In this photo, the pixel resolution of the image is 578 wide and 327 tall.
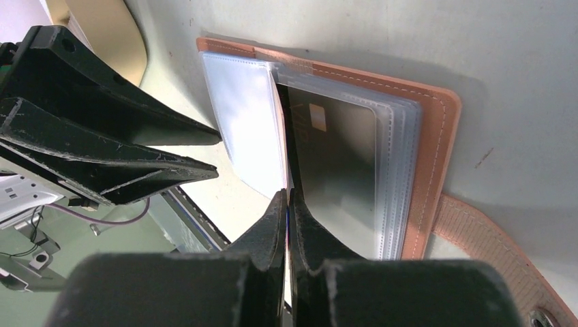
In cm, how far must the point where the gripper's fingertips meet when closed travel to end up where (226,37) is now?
9.7

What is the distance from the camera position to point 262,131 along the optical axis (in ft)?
0.548

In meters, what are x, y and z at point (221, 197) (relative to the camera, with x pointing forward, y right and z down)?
(0.322, -0.076, 0.037)

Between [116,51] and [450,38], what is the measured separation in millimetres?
258

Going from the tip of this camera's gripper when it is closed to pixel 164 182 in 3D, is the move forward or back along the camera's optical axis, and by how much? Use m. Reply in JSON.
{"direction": "forward", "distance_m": 0.071}

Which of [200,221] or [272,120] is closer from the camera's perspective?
[272,120]

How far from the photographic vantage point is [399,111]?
3.83 inches

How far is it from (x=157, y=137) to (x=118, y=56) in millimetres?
84

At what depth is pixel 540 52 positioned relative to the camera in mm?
71

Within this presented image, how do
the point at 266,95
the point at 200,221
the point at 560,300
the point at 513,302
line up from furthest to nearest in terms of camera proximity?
the point at 200,221
the point at 266,95
the point at 560,300
the point at 513,302

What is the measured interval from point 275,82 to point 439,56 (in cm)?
7.2

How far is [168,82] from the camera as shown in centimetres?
27.1

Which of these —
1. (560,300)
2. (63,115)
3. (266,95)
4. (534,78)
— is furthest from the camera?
(63,115)

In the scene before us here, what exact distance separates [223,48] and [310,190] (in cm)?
9.7

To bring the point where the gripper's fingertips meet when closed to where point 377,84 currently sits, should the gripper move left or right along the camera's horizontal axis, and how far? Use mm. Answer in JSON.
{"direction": "right", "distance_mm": 33}

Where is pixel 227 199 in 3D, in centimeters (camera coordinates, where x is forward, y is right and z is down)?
(31.4, -6.9, 3.9)

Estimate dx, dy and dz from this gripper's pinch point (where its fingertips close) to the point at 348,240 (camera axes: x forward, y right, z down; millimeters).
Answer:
(12, 33, 26)

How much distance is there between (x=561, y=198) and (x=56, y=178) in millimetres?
250

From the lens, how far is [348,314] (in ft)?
0.097

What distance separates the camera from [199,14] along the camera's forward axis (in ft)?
0.572

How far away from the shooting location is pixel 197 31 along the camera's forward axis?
18.6 centimetres

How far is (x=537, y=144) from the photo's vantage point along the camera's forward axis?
0.081m

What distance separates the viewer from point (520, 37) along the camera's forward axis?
72mm

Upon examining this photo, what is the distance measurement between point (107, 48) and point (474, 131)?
26.9cm

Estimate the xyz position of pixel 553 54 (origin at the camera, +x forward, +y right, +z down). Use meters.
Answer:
(0.069, 0.062, -0.026)

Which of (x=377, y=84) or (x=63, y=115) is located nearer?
(x=377, y=84)

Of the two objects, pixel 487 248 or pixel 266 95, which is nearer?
pixel 487 248
